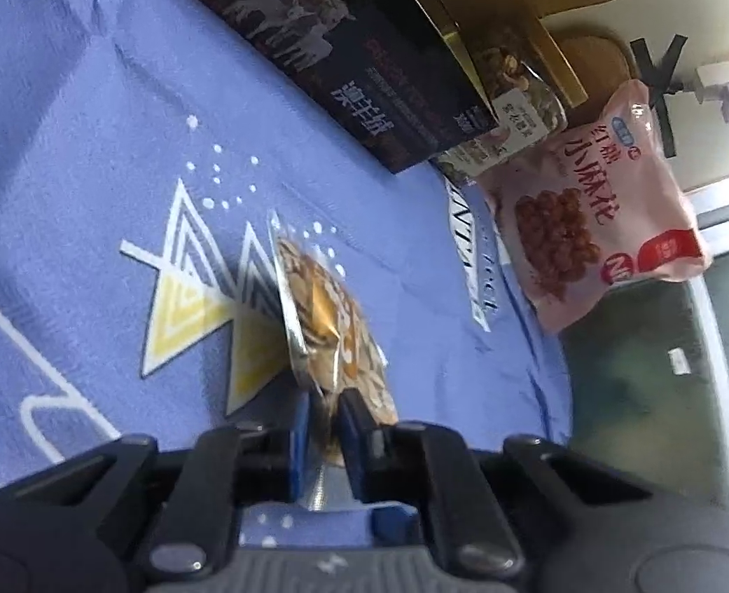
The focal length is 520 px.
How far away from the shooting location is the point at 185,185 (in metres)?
0.169

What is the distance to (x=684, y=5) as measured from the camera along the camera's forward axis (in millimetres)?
394

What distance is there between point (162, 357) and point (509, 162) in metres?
0.492

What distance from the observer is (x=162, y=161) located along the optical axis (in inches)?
6.35

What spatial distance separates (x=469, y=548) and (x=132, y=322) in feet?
0.364

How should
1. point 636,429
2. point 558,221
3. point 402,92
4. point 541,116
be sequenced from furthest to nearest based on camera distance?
point 636,429 → point 558,221 → point 541,116 → point 402,92

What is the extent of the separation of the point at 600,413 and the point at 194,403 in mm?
667

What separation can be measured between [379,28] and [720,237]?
2.166 ft

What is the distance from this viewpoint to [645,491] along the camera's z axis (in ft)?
0.248

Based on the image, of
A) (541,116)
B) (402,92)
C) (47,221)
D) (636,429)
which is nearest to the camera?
(47,221)

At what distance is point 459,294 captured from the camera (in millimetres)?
379

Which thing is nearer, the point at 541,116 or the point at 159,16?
the point at 159,16

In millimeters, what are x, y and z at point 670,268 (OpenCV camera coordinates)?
(357, -30, 532)

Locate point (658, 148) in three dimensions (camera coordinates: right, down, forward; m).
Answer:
(0.326, -0.158, 0.491)

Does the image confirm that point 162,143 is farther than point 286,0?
No

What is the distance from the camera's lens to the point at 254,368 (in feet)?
0.583

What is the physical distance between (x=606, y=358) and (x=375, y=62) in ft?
1.956

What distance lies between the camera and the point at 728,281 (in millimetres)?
622

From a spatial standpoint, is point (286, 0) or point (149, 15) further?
point (286, 0)

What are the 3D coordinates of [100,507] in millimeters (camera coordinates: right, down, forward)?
(-39, 32, 67)

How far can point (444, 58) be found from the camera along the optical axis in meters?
0.265

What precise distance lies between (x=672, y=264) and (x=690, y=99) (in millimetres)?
207

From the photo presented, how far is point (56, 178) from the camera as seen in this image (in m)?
0.122
